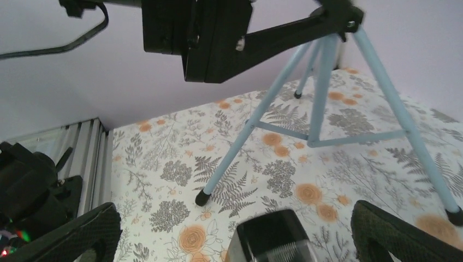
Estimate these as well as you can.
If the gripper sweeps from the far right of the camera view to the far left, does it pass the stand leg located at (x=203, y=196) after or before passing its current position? after
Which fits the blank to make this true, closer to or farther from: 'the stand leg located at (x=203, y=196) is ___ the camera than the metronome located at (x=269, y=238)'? farther from
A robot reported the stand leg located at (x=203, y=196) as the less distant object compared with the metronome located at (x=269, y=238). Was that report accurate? no
